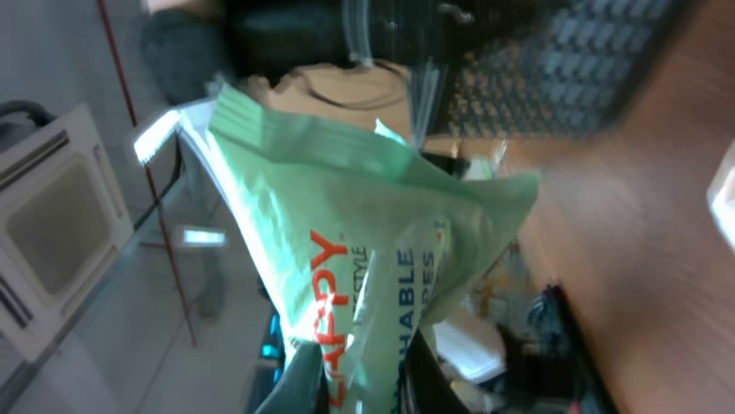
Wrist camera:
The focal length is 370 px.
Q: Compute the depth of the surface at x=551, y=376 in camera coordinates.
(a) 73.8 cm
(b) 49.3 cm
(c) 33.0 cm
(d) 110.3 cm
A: b
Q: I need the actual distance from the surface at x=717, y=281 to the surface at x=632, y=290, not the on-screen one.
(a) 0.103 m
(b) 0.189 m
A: a
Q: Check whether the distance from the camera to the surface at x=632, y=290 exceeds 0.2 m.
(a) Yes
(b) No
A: a
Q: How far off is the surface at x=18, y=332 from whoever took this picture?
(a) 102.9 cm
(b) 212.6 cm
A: b
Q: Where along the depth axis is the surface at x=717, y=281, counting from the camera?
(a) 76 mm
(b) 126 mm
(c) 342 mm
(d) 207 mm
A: c
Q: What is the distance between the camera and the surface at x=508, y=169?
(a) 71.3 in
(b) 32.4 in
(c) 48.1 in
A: b
